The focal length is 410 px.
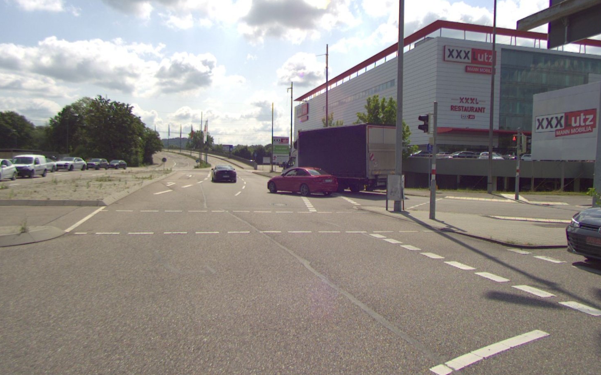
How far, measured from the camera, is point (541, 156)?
2659 centimetres

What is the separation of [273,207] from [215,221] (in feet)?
13.0

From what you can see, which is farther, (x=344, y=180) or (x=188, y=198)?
(x=344, y=180)

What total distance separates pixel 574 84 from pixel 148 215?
24862 mm

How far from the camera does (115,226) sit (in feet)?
31.5

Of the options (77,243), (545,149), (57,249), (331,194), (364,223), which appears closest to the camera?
(57,249)

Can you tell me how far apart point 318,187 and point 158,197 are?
7351 millimetres

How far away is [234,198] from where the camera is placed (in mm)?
17913

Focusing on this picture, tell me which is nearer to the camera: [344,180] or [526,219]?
[526,219]

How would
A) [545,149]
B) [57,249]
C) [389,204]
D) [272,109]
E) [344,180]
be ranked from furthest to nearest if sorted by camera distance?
[272,109] → [545,149] → [344,180] → [389,204] → [57,249]

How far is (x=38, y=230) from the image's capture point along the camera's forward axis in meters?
7.81

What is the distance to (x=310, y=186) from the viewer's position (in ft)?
65.8

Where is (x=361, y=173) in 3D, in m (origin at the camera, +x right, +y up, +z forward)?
(3.23, 0.72, 21.85)

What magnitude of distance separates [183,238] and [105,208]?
19.9ft

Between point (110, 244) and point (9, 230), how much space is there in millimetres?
2004

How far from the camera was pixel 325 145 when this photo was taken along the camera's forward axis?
2411cm

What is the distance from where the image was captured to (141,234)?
864 cm

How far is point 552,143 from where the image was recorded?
25765 mm

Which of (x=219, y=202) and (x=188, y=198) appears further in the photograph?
(x=188, y=198)

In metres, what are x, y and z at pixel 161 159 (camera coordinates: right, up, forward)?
(-19.48, 3.80, 57.00)

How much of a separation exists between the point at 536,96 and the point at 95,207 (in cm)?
2686

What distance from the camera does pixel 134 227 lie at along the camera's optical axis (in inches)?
373

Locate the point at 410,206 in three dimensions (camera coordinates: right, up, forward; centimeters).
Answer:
(435, -71, 1625)
